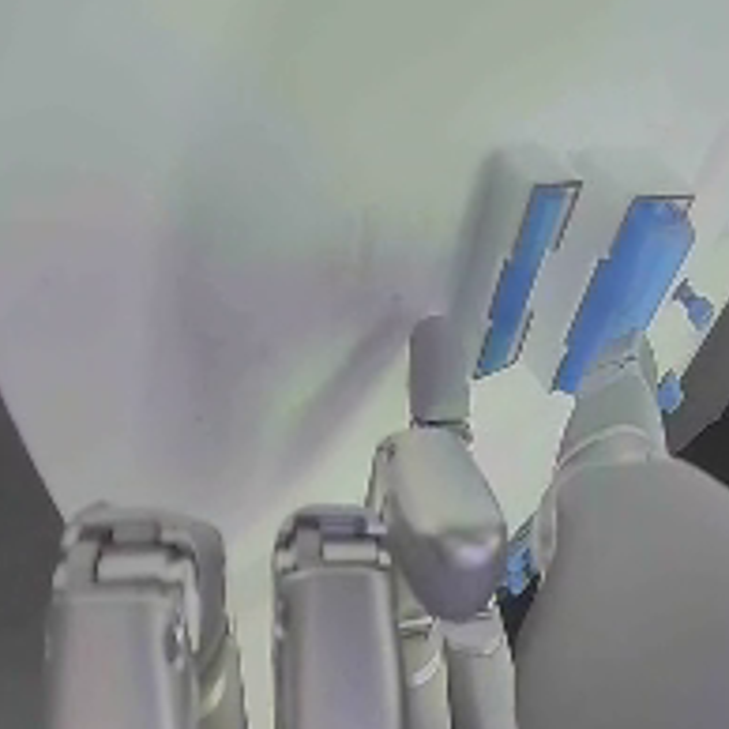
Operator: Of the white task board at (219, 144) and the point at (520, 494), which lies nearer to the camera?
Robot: the white task board at (219, 144)
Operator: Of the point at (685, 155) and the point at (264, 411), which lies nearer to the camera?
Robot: the point at (264, 411)
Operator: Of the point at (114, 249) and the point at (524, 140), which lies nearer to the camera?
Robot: the point at (114, 249)
